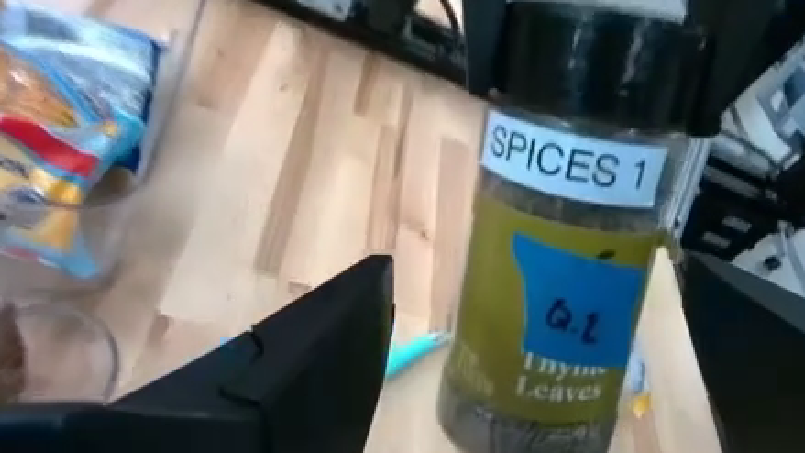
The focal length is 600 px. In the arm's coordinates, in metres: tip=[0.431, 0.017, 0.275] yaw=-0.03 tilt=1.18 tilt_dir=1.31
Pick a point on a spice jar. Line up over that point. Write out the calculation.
Spice jar: at (567, 305)
Going straight down, the gripper lands at: (496, 323)
Error right in the image ≈ 0.010 m
Error up in the image ≈ 0.001 m
Image right, in the arm's axes = (cos(yaw), sin(yaw)) = (cos(-0.03), sin(-0.03)) = (1.000, -0.030)
Image up, in the arm's axes = (-sin(yaw), cos(yaw)) = (0.030, 1.000)
Move = error right × image right + error up × image up = 0.010 × (1.000, -0.030) + 0.001 × (0.030, 1.000) = (0.010, 0.001) m
New position = tip + move = (0.431, 0.017) + (0.010, 0.001) = (0.441, 0.018) m
Distance to move = √(0.010² + 0.001²) = 0.010 m
Lined up before moving (within 0.02 m)? 0.010 < 0.02, so yes
